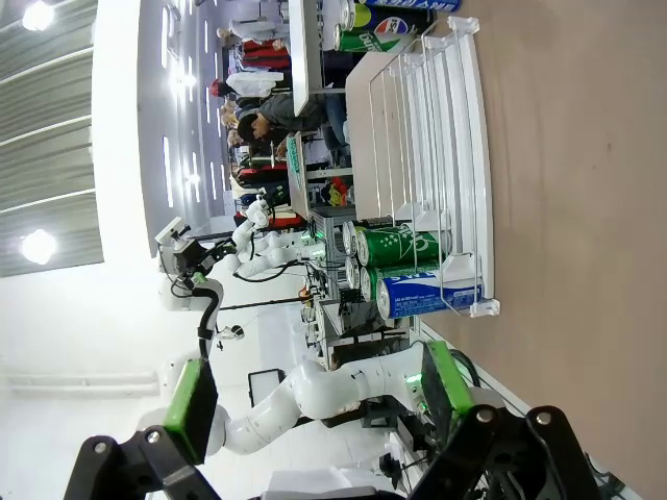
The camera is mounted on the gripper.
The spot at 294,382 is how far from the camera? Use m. ~0.957 m
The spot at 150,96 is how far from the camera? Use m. ~4.464 m
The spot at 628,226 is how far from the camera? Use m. ~0.239 m
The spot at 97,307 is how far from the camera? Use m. ~4.281 m
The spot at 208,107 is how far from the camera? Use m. ~6.871 m
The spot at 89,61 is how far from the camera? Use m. ~3.872 m
